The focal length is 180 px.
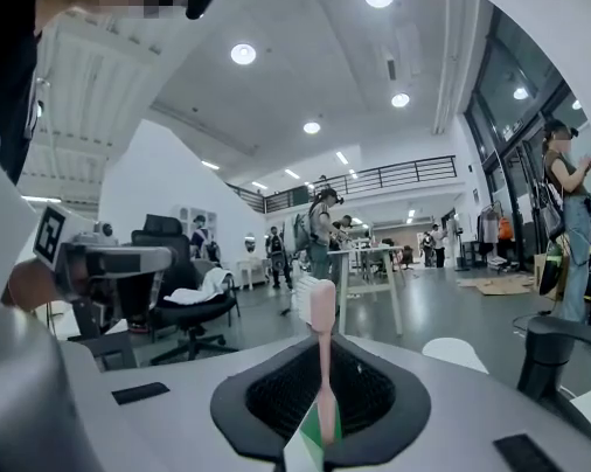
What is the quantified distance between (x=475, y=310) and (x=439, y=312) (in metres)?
0.403

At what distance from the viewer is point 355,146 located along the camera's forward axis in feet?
19.219

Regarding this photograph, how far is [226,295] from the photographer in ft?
4.365

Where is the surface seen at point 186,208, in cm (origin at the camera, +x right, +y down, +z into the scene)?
(-211.6, -54.1, 323.2)

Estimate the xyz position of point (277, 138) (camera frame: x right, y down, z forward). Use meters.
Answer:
(-0.778, -3.750, 6.449)

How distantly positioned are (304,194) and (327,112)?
10.011ft

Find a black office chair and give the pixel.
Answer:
(186, 271)

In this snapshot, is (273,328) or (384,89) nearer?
(273,328)

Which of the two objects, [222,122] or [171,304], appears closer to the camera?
[171,304]

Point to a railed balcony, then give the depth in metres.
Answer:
(388, 173), 5.218 metres

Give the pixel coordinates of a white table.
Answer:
(367,255)

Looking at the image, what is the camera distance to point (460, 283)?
2187mm

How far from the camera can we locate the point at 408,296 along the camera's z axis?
7.268 feet

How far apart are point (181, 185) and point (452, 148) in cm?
743.8

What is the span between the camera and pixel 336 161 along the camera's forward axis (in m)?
6.477

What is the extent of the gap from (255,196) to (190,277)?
20.681 ft

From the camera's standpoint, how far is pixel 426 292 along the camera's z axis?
218.9cm

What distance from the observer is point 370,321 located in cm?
159.0

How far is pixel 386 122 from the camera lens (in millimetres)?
4887

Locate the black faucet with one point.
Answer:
(551, 362)

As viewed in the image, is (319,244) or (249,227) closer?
(319,244)
